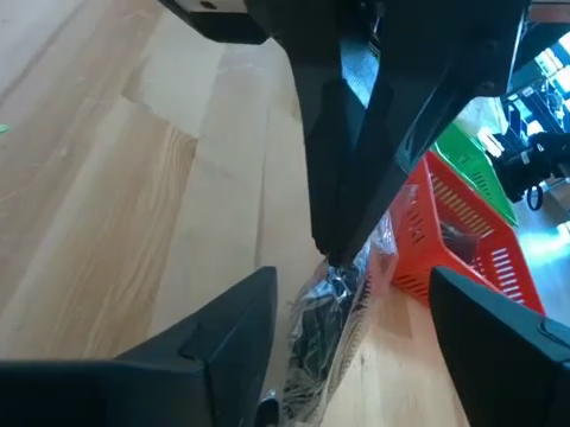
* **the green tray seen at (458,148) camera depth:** 45.4 cm
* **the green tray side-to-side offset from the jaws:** 14.6 cm to the right
